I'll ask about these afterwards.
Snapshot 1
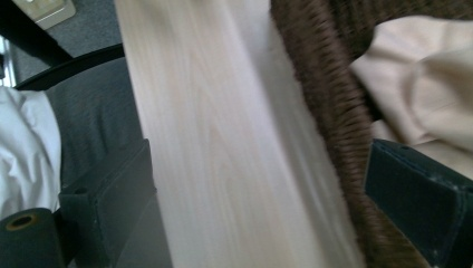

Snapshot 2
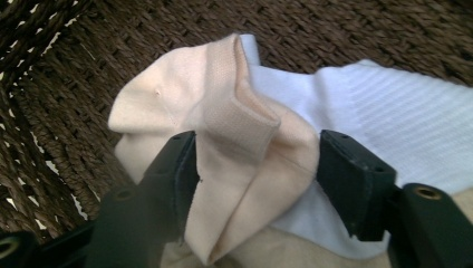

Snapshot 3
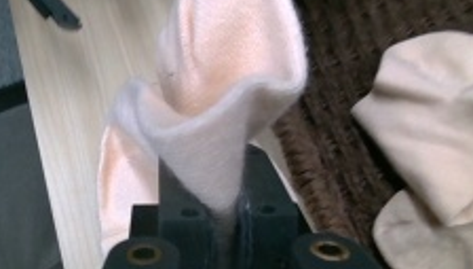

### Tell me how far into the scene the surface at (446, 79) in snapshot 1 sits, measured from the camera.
179 mm

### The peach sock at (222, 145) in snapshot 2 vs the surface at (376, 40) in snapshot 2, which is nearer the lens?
the peach sock at (222, 145) in snapshot 2

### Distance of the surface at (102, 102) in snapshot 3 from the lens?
328 mm

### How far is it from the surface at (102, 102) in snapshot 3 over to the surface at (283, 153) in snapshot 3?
189 mm

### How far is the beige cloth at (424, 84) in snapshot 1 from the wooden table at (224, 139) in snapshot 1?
172 mm

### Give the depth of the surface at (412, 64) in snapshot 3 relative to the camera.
282 mm

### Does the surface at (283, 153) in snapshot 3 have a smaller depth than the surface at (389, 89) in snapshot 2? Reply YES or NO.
NO

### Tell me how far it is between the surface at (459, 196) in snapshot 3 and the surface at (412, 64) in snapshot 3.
79 mm

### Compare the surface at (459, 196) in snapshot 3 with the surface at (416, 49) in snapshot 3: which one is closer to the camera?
the surface at (459, 196) in snapshot 3

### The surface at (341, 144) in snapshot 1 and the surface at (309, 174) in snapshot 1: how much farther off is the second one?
63 mm

